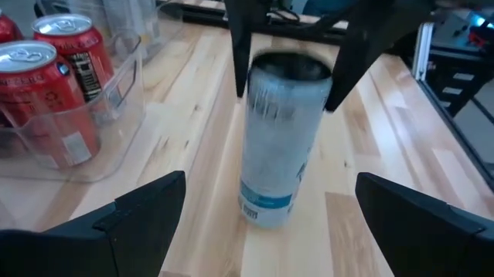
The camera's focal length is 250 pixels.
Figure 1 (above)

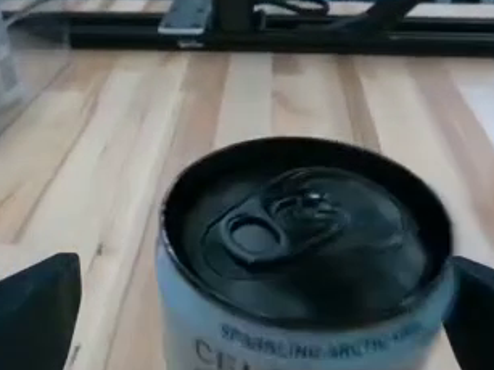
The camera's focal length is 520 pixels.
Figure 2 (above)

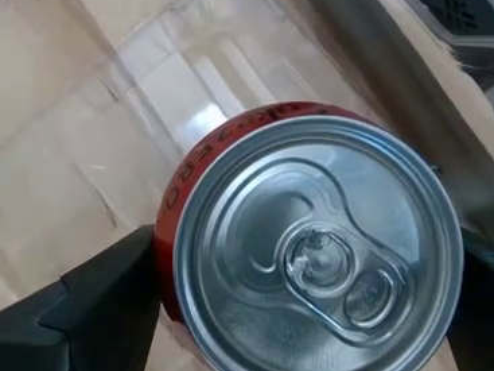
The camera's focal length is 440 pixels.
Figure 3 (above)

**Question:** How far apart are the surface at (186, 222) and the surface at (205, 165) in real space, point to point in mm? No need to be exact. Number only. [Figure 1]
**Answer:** 78

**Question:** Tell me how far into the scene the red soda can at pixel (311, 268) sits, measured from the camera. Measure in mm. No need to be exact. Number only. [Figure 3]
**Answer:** 84

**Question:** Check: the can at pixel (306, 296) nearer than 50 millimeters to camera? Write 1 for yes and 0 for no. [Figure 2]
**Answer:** 0

